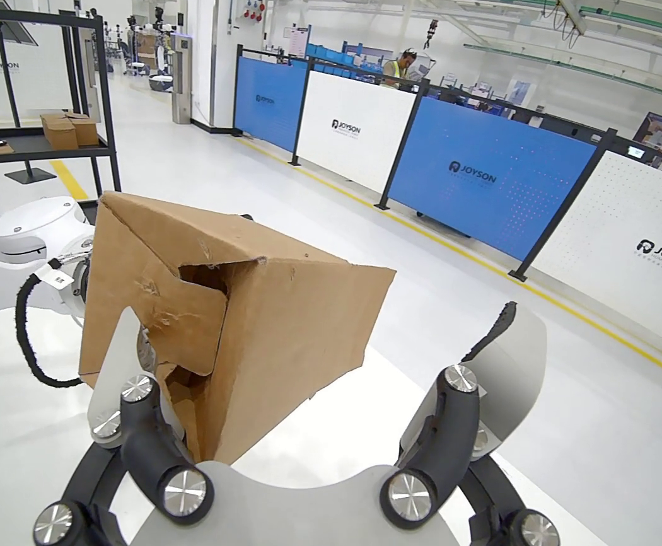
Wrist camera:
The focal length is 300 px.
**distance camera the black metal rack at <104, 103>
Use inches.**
Its depth is about 38.2in.

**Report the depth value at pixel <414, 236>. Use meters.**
Estimated at 2.585m.

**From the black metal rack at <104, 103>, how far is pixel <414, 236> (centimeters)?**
~215.9cm

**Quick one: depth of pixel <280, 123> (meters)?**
The depth is 3.271m.

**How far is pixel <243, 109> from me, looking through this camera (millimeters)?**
It's roughly 3540mm from the lens.

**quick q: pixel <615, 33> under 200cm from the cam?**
no

